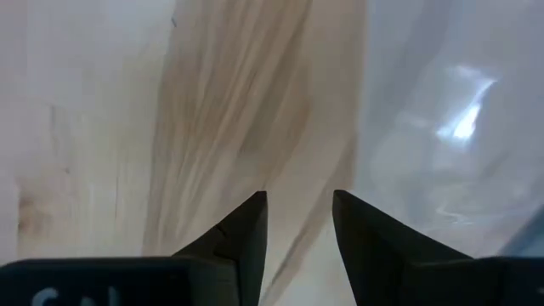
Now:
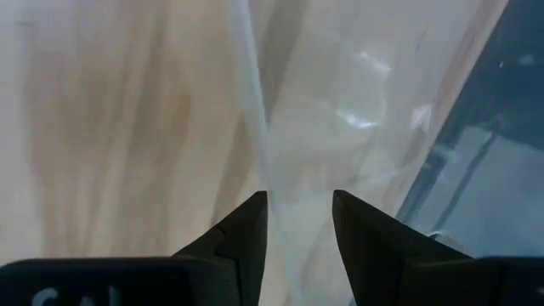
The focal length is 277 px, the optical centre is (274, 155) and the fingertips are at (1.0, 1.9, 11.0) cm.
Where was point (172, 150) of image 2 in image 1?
[279, 157]
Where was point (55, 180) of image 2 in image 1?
[167, 178]
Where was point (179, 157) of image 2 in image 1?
[285, 166]
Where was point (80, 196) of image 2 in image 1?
[185, 194]
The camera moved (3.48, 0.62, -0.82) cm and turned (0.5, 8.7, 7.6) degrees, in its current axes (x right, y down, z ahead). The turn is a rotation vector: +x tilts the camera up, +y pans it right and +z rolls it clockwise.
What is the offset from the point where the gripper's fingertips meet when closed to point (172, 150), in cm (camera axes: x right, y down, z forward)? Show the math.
Match in image 1: (279, 157)
Lens distortion: small
With the camera's turn undone = (279, 157) rotated by (-0.5, -8.7, -7.6) degrees = (237, 162)
Parallax in x = 237 − 172 = 65 px
Pixels from centre = 237 − 274 = -37 px
Depth = (focal length × move right − pixels from centre × move ahead) / parallax = (277 × 3.48 − (-37) × (-0.82)) / 65 = (963.96 − 30.34) / 65 = 933.62 / 65 = 14.4 cm
Right of the camera = (x − centre x) × depth / focal length = (172 − 274) × 14.4 / 277 = -5.3 cm
Down from the camera = (y − centre y) × depth / focal length = (150 − 155) × 14.4 / 277 = -0.3 cm
From the fingertips = (right, down, depth) − fingertips = (-5.3, -0.3, 14.4) − (1.0, 1.9, 11.0) = (-6.3, -2.2, 3.4) cm
Between the fingers? no
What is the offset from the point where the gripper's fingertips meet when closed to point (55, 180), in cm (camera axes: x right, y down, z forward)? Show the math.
Match in image 1: (167, 178)
Lens distortion: small
With the camera's turn undone = (167, 178) rotated by (-0.5, -8.7, -7.6) degrees = (120, 200)
Parallax in x = 120 − 55 = 65 px
Pixels from centre = 120 − 274 = -154 px
Depth = (focal length × move right − pixels from centre × move ahead) / parallax = (277 × 3.48 − (-154) × (-0.82)) / 65 = (963.96 − 126.28) / 65 = 837.68 / 65 = 12.9 cm
Right of the camera ≈ -10.4 cm
Down from the camera ≈ 1.2 cm
From the fingertips = (right, down, depth) − fingertips = (-10.4, 1.2, 12.9) − (1.0, 1.9, 11.0) = (-11.4, -0.7, 1.9) cm
Between the fingers? no
